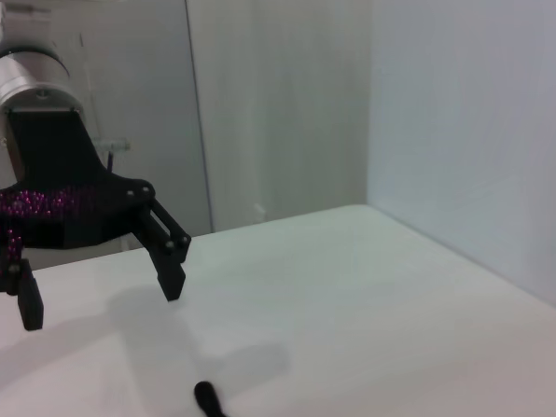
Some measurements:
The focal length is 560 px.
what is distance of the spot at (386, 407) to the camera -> I'd estimate 455 mm.
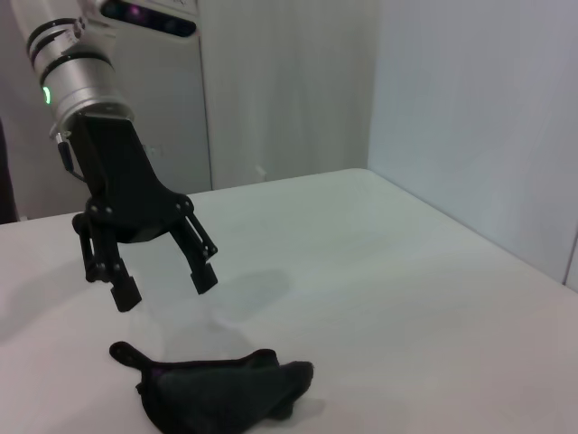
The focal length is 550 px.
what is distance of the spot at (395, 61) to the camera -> I'd estimate 764 mm.
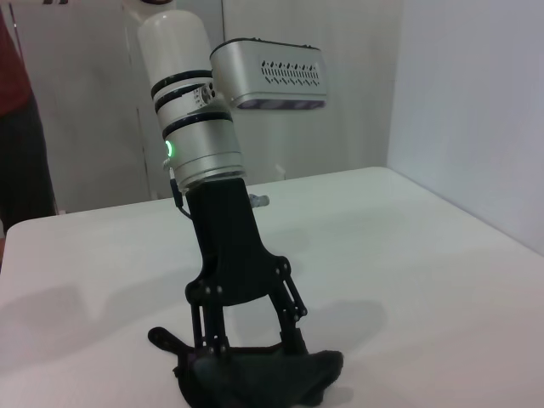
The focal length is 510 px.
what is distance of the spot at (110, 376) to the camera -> I'd estimate 425 mm.
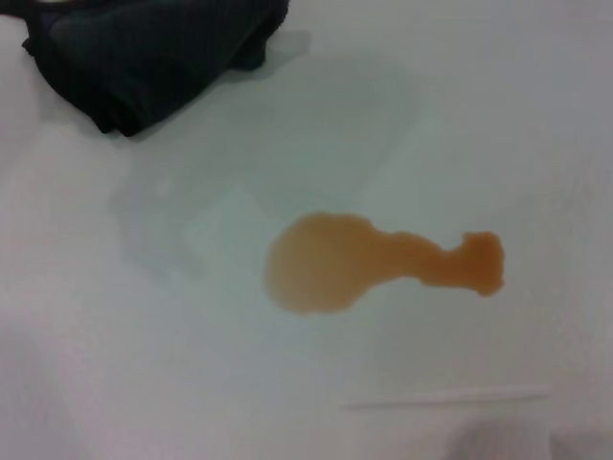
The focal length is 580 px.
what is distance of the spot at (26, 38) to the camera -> I'd estimate 304 mm.
